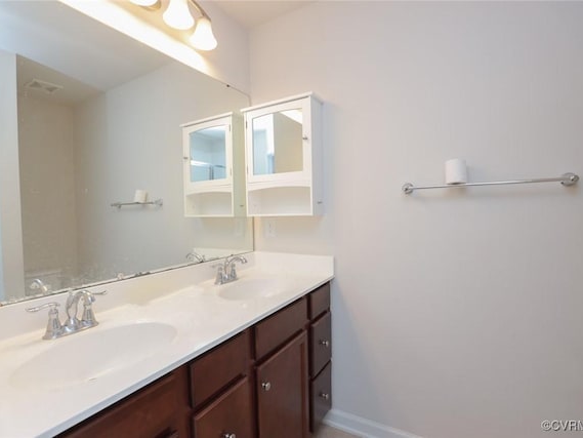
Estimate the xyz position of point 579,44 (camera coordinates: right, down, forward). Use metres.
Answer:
(1.12, -0.68, 1.21)

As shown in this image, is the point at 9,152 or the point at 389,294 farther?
the point at 389,294

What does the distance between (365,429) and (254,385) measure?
964 millimetres

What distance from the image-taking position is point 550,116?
1.25 meters

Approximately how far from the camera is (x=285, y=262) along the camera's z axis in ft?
6.11

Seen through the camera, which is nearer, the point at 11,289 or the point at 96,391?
the point at 96,391

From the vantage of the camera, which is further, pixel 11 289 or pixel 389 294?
pixel 389 294

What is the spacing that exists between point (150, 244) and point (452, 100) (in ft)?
5.16

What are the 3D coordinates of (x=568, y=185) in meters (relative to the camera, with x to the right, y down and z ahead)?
(1.10, -0.13, 1.23)

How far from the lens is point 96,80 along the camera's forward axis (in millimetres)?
1173

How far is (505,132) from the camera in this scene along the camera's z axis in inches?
52.1

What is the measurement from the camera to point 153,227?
4.57ft

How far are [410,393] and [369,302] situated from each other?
493 mm

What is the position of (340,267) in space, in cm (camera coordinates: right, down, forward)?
(28, 28, 171)

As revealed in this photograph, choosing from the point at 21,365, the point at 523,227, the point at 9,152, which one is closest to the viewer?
the point at 21,365

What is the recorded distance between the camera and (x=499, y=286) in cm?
137

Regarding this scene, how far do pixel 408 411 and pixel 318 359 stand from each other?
0.54m

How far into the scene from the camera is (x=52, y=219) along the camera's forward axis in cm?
102

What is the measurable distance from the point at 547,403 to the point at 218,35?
7.98ft

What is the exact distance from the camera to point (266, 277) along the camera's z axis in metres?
1.72

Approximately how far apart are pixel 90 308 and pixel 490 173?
1.69 metres

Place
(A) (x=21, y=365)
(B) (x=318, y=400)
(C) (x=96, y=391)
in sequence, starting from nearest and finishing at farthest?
(C) (x=96, y=391) < (A) (x=21, y=365) < (B) (x=318, y=400)

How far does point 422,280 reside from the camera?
151 centimetres
